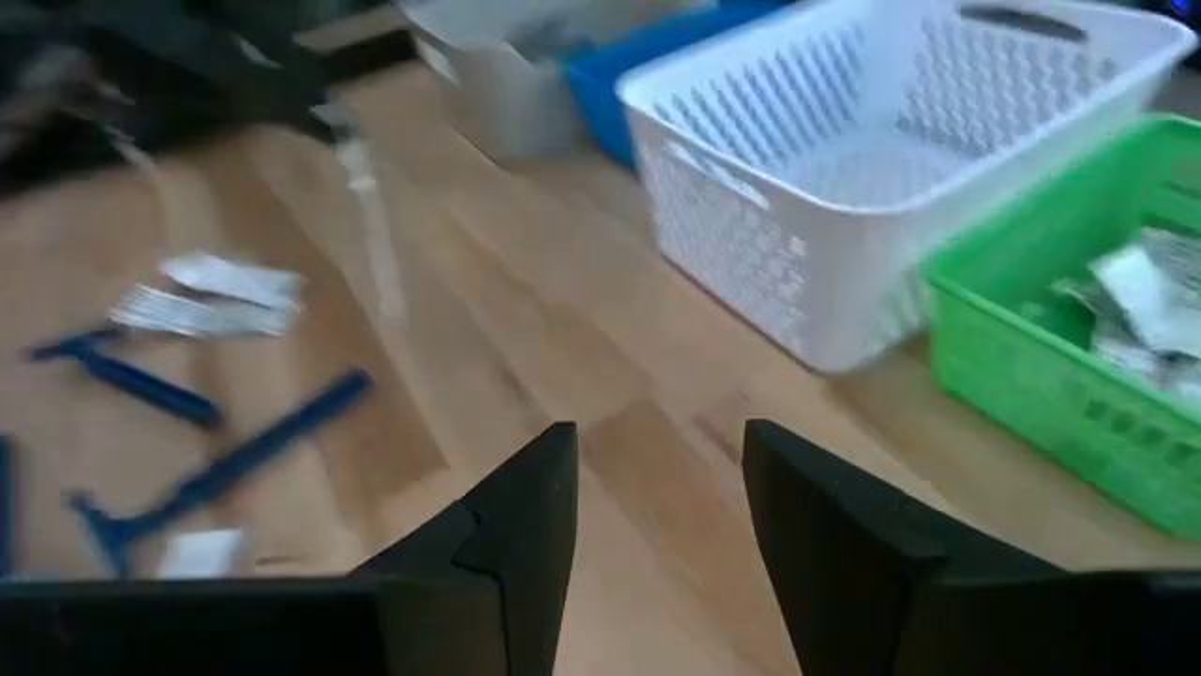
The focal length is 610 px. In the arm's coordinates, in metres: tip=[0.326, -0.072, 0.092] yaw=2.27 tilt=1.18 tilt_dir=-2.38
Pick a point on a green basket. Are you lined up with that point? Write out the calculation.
Green basket: pixel (1016, 363)
Where the gripper would land if it went straight down: (704, 654)
Offset right in the image ≈ 0.109 m
Offset up in the image ≈ 0.068 m
Image right, in the arm's axes = (cos(yaw), sin(yaw)) = (cos(2.27), sin(2.27)) = (-0.644, 0.765)
Image up, in the arm's axes = (-sin(yaw), cos(yaw)) = (-0.765, -0.644)
Move = offset right × image right + offset up × image up = 0.109 × (-0.644, 0.765) + 0.068 × (-0.765, -0.644) = (-0.122, 0.040) m
New position = tip + move = (0.326, -0.072) + (-0.122, 0.040) = (0.204, -0.032) m
Distance to move = √((-0.122)² + 0.040²) = 0.128 m
Lined up (within 0.02 m)? 0.128 ≥ 0.02, so no
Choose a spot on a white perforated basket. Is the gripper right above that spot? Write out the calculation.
White perforated basket: pixel (845, 124)
Where the gripper would land if it went straight down: (704, 654)
Offset right in the image ≈ 0.117 m
Offset up in the image ≈ 0.283 m
Image right, in the arm's axes = (cos(yaw), sin(yaw)) = (cos(2.27), sin(2.27)) = (-0.644, 0.765)
Image up, in the arm's axes = (-sin(yaw), cos(yaw)) = (-0.765, -0.644)
Move = offset right × image right + offset up × image up = 0.117 × (-0.644, 0.765) + 0.283 × (-0.765, -0.644) = (-0.292, -0.093) m
New position = tip + move = (0.326, -0.072) + (-0.292, -0.093) = (0.034, -0.165) m
Distance to move = √((-0.292)² + (-0.093)²) = 0.306 m
Lined up (within 0.02 m)? 0.306 ≥ 0.02, so no
